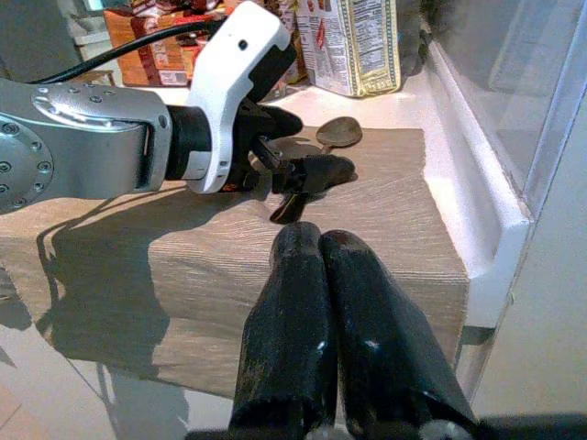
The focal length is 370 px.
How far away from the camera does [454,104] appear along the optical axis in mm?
317

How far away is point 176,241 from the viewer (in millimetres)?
237

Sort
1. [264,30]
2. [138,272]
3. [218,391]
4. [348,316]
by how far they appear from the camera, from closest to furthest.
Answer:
[348,316]
[264,30]
[138,272]
[218,391]

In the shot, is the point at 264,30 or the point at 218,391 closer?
the point at 264,30

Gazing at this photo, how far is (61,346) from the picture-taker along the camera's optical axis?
30.7 centimetres

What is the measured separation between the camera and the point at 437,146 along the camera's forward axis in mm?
315

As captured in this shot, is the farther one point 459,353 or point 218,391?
point 218,391

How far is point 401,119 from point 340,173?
160 millimetres

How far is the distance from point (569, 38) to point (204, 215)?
0.21 meters

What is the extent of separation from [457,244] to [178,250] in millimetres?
165

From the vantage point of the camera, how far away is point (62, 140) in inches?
6.90

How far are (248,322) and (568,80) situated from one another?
14.9cm

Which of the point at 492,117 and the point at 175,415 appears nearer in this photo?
the point at 492,117

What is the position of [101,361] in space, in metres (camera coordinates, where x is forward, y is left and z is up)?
(0.312, 0.163, -0.123)

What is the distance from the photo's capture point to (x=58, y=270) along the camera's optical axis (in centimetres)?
26.3

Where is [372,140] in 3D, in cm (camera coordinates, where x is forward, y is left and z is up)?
(34.5, -7.4, 7.0)

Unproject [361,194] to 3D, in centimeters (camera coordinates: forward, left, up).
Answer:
(26.2, -4.8, 1.5)

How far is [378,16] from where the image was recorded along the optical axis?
17.23 inches

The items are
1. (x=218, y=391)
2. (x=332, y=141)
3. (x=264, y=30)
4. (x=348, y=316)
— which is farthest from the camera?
(x=332, y=141)

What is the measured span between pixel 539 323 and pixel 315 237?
17.0 cm

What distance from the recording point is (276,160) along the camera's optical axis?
24.2cm

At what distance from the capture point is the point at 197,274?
0.750 ft

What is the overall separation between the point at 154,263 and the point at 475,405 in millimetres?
235
